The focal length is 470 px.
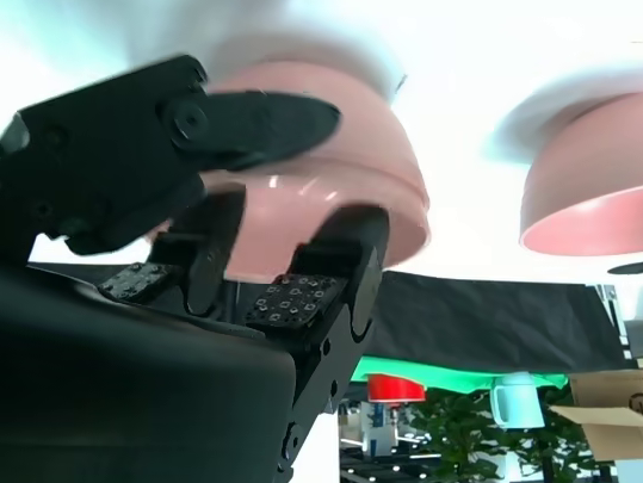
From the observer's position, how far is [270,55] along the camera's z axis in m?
0.195

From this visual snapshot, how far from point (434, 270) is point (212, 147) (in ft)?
1.598

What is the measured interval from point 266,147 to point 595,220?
0.246m

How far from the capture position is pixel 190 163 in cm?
8.9

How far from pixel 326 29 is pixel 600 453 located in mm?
2119

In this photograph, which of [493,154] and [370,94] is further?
[493,154]

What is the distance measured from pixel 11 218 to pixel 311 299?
0.070 m

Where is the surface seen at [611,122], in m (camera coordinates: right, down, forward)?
(0.133, -0.055, 0.218)

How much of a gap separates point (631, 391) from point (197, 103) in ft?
6.350

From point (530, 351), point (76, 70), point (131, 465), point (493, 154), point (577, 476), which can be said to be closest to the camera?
point (131, 465)

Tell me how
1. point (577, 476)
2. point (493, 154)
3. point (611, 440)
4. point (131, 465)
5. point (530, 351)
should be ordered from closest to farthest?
point (131, 465)
point (493, 154)
point (530, 351)
point (611, 440)
point (577, 476)

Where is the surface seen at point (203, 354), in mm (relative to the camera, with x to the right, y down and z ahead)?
(-18, 17, 72)

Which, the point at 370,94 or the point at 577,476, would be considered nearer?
the point at 370,94

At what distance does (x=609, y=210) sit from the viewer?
27.6 centimetres

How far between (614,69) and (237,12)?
170mm

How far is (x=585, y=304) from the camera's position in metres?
0.855

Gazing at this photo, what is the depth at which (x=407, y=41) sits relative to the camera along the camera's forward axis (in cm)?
19.1

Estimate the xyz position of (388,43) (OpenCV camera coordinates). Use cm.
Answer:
(2.7, -8.1, 19.2)

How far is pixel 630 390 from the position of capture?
161.7 cm

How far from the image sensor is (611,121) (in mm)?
219

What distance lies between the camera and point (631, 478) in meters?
1.906

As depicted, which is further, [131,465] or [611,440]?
[611,440]

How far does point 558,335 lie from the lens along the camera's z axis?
837 mm
